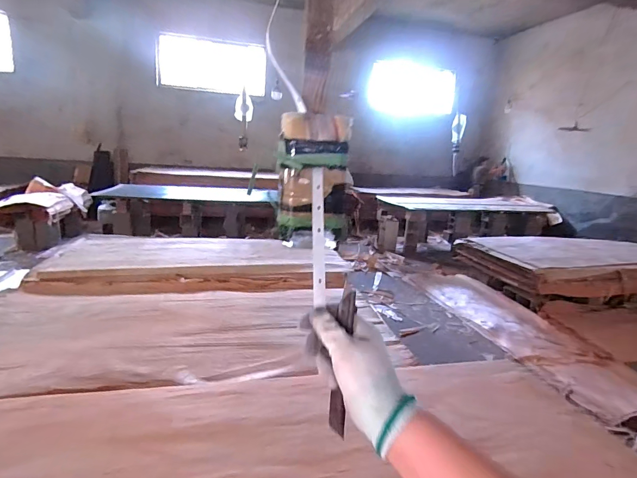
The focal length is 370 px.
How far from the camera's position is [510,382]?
1273 mm

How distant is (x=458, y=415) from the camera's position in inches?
41.27

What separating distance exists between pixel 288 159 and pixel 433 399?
953 millimetres

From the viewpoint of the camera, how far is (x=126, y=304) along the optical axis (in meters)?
2.37

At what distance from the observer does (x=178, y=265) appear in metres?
2.78

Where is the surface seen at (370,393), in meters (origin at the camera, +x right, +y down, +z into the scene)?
(0.046, 0.136, 0.326)

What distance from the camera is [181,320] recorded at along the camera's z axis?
2.22 m

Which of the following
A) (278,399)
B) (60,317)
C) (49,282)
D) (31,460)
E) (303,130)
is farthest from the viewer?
(49,282)

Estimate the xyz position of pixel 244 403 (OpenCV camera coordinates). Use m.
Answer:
(-0.201, 0.446, 1.008)

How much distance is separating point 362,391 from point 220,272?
2542 millimetres

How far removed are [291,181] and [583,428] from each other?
110.1 centimetres

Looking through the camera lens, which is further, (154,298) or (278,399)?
(154,298)

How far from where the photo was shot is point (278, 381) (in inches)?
43.62

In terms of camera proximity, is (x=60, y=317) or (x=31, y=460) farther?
(x=60, y=317)

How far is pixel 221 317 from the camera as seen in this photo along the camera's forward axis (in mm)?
2301

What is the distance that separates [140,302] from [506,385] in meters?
2.15

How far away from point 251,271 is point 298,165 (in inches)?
94.21

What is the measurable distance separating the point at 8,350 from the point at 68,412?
3.838 feet

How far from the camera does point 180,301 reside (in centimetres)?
243.8

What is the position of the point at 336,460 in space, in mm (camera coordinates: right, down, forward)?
(40, 470, 787)

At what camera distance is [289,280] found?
9.372ft

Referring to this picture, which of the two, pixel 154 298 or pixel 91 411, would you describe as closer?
pixel 91 411

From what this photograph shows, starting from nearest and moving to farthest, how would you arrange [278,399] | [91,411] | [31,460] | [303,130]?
[303,130] → [31,460] → [91,411] → [278,399]
